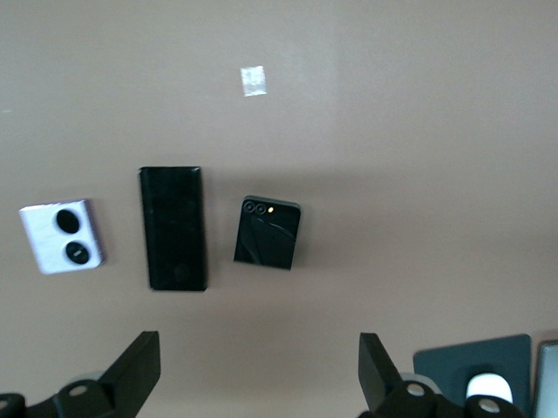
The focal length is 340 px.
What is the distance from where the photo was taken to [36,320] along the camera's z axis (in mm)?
449

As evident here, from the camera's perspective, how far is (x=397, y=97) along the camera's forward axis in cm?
37.8

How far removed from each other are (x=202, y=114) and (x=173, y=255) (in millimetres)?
173

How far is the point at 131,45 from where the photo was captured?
14.29 inches

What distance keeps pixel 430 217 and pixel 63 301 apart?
1.594ft

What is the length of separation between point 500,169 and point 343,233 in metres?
0.20

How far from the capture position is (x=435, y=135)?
15.33 inches

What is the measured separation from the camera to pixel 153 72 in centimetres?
37.0

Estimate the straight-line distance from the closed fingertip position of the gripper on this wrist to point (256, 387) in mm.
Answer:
367

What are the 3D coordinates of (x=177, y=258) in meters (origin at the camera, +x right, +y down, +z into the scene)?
(-0.129, 0.056, 0.416)

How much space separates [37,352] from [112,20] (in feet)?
1.44

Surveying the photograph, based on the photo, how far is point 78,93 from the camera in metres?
0.38

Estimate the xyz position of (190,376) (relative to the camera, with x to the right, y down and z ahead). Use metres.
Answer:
(-0.128, 0.231, 0.472)

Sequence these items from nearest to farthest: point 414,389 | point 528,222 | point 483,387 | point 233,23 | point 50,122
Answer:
point 414,389 → point 233,23 → point 50,122 → point 528,222 → point 483,387

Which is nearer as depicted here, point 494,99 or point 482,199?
point 494,99

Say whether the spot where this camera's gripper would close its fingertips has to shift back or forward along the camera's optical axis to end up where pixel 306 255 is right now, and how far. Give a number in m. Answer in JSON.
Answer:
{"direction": "forward", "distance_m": 0.264}

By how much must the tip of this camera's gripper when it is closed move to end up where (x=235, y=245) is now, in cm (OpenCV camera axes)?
(-4.7, -2.2, 26.1)

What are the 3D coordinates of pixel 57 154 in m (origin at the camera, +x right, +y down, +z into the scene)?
(-0.264, -0.069, 0.394)

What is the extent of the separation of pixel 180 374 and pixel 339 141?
15.10 inches

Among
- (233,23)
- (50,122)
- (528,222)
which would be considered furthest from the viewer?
(528,222)

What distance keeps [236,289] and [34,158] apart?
288mm

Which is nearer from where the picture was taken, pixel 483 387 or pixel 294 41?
pixel 294 41

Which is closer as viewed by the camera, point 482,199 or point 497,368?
point 482,199

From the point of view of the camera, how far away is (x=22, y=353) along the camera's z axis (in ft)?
1.51

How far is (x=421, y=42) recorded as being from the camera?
0.36 metres

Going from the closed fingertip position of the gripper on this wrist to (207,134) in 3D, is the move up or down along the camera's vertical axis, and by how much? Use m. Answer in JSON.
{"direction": "up", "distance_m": 0.153}

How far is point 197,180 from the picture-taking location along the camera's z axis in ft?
1.29
